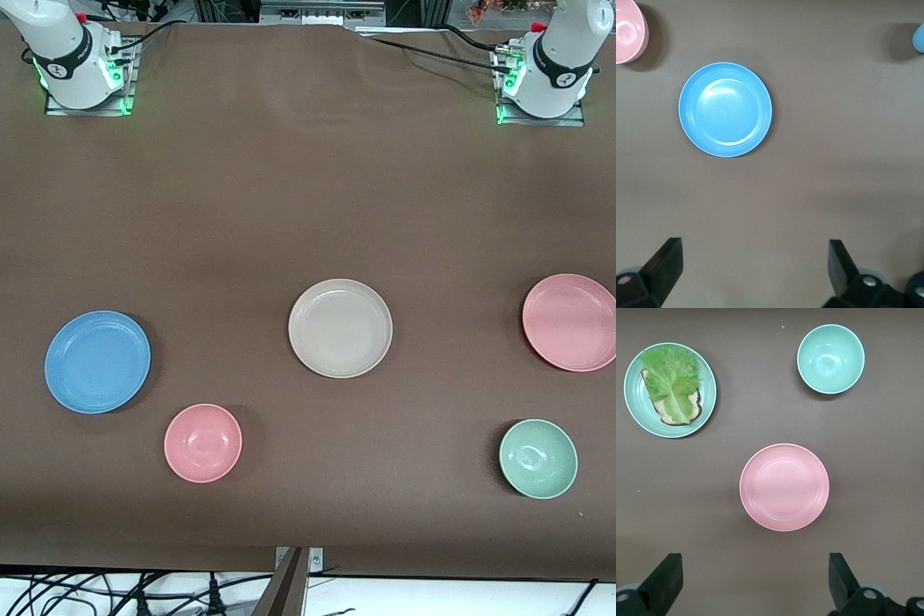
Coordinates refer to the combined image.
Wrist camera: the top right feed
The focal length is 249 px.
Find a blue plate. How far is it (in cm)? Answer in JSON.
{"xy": [725, 109], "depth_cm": 54.1}
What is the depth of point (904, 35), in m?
0.508
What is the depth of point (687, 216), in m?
0.597
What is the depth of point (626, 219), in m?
0.603
